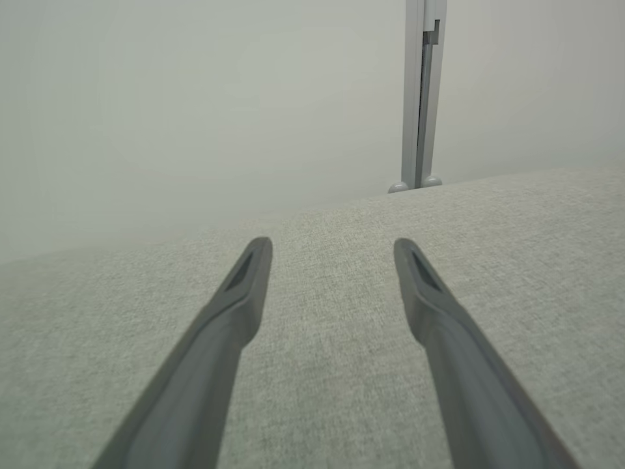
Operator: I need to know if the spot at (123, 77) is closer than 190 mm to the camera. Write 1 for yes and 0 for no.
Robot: 0
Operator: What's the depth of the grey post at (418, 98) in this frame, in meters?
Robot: 0.528 m
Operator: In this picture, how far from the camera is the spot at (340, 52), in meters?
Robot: 0.477 m
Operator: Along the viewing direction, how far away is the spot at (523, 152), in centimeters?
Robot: 60.6 cm
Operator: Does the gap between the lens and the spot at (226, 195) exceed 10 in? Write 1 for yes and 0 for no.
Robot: 1
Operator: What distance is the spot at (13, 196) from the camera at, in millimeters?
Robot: 543 mm
